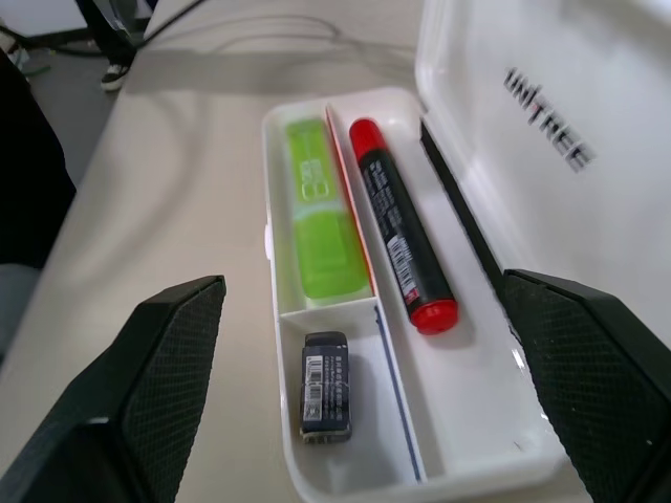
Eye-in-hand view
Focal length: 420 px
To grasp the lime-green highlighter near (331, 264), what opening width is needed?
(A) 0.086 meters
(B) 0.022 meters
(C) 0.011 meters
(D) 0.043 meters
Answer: B
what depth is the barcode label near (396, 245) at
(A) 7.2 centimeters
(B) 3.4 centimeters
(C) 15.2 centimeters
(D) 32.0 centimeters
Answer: C
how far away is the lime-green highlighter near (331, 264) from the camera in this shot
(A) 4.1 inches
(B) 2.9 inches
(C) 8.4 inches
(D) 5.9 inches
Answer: D
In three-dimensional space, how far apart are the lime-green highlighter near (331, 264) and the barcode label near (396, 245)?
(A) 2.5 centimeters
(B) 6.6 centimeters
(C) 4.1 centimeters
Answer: A
